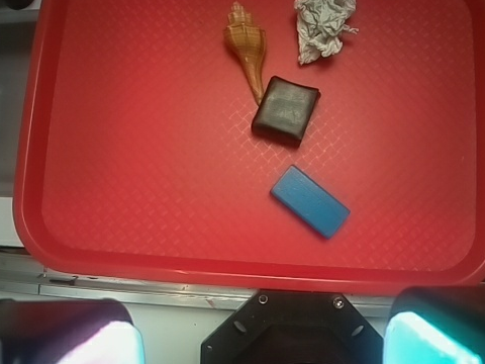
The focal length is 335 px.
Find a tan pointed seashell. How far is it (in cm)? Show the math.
Position in the image: (247, 45)
Opposite edges: (236, 58), (266, 43)
Size in pixels = sqrt((266 - 236)**2 + (58 - 43)**2) = 34 px
Actual size ~ 2.7 cm
Distance = focal length * actual size / size in pixels = 335 * 2.7 / 34 = 26.6 cm
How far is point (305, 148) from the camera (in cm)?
28.3
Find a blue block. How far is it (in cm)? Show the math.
Position in the image: (310, 202)
Opposite edges: (281, 178), (339, 226)
Size in pixels = sqrt((339 - 281)**2 + (226 - 178)**2) = 75 px
Actual size ~ 6.1 cm
Distance = focal length * actual size / size in pixels = 335 * 6.1 / 75 = 27.2 cm
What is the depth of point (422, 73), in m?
0.29
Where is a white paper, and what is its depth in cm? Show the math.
Position in the image: (326, 19)
Opposite edges: (296, 24), (346, 20)
Size in pixels = sqrt((346 - 296)**2 + (24 - 20)**2) = 50 px
Actual size ~ 4.2 cm
Distance = focal length * actual size / size in pixels = 335 * 4.2 / 50 = 28.1 cm
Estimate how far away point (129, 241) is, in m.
0.28
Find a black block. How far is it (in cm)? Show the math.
Position in the image: (287, 111)
Opposite edges: (274, 139), (295, 84)
Size in pixels = sqrt((295 - 274)**2 + (139 - 84)**2) = 59 px
Actual size ~ 4.6 cm
Distance = focal length * actual size / size in pixels = 335 * 4.6 / 59 = 26.1 cm
